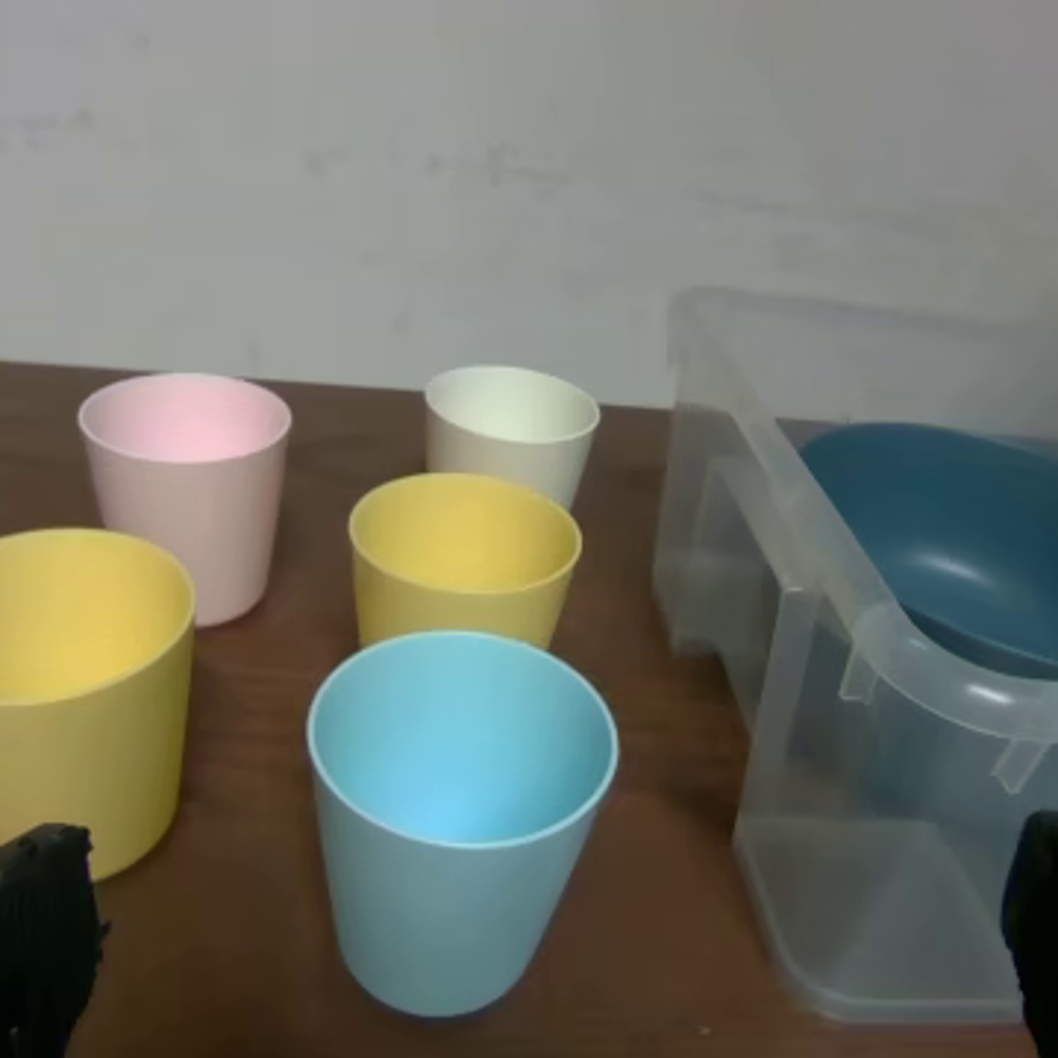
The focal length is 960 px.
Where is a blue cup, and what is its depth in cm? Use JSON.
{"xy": [462, 733], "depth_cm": 27.7}
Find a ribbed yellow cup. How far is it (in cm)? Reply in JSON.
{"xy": [39, 630], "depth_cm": 29.3}
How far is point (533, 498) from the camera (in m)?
0.337
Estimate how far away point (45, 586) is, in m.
0.291
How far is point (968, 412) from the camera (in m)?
0.445
